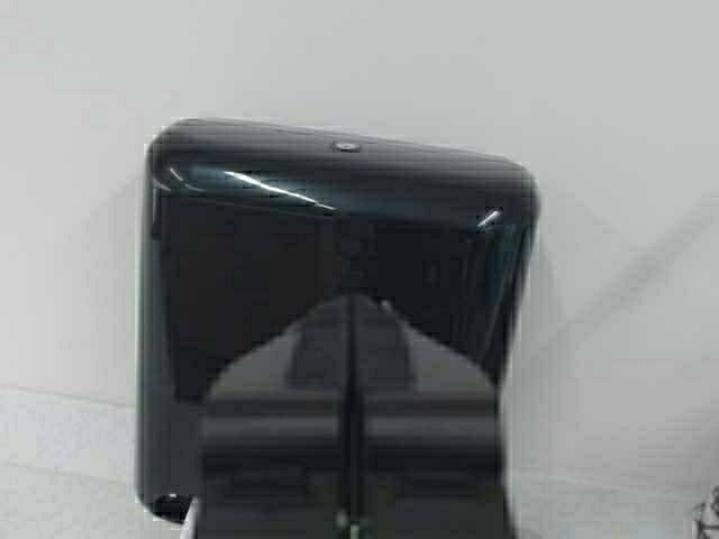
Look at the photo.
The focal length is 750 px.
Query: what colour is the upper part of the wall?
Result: white or light grey
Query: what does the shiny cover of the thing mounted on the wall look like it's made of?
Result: glossy plastic
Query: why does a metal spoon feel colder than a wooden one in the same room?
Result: metal conducts heat away from your hand faster than wood does.
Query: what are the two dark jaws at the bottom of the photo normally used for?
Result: gripping and picking things up
Query: Judging from the image, how far is the black paper towel dispenser at (x=338, y=248) from the spot at (x=538, y=286)? Use centimeters.
Result: 24.6 cm
